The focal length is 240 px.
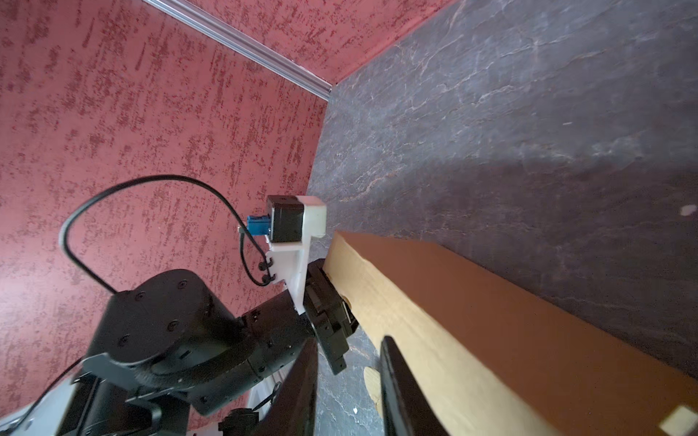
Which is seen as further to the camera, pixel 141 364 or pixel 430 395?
pixel 141 364

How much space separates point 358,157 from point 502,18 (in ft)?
0.966

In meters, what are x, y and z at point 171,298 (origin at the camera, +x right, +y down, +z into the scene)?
(-0.116, 0.054, 0.164)

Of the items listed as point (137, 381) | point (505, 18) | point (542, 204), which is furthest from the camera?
point (505, 18)

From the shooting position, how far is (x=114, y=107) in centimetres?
54.5

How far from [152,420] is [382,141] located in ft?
1.424

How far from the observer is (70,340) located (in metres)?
0.546

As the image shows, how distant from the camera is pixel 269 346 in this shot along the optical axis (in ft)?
0.683

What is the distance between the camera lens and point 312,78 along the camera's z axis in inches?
29.06

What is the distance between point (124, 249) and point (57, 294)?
0.143 metres

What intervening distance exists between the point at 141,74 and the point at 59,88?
14.5 cm

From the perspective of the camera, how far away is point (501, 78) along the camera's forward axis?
0.922ft

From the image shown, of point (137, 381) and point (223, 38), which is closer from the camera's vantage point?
point (137, 381)

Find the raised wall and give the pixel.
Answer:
(491,321)

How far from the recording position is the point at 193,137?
24.59 inches

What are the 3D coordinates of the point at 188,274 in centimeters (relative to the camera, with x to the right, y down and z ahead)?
(-11.2, 4.2, 17.5)

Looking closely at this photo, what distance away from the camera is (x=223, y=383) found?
0.195 metres

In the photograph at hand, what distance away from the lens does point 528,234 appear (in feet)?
0.741
